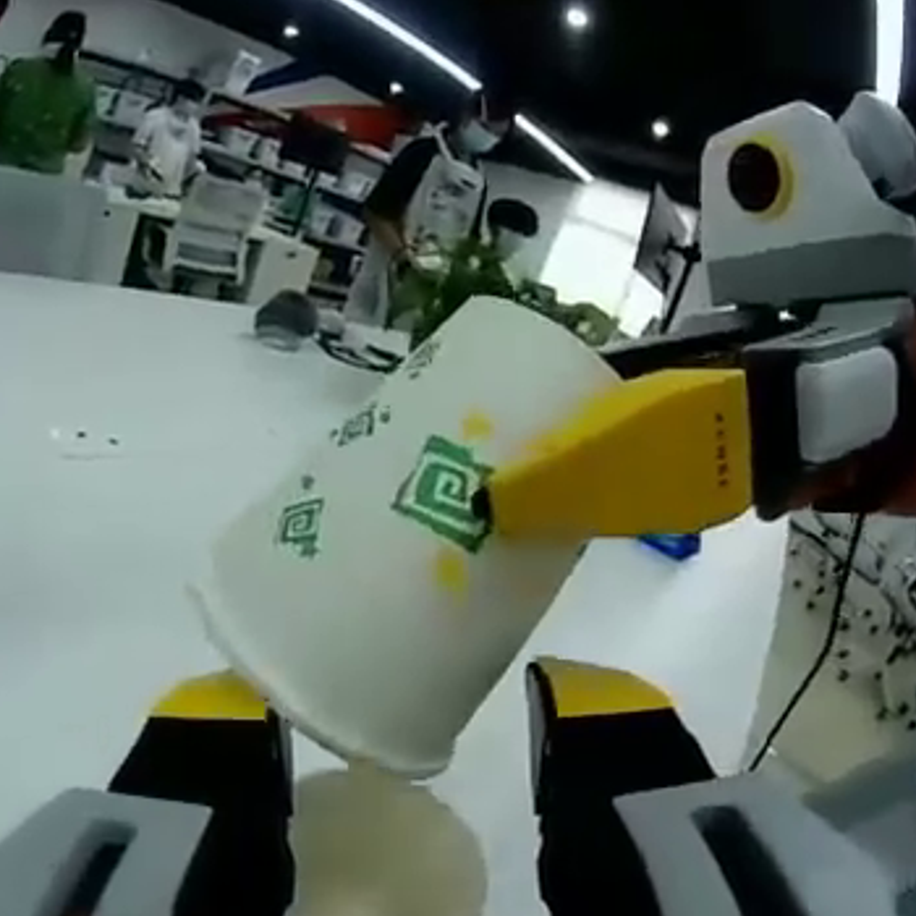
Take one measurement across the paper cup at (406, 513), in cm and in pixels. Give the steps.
Actual size ≈ 5.4 cm
Endpoints: (312, 452), (547, 605)
Size in the image = √((547 - 312)² + (605 - 452)²) = 280 px
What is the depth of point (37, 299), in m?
0.77
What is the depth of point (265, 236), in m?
3.14
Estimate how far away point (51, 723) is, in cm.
21.7
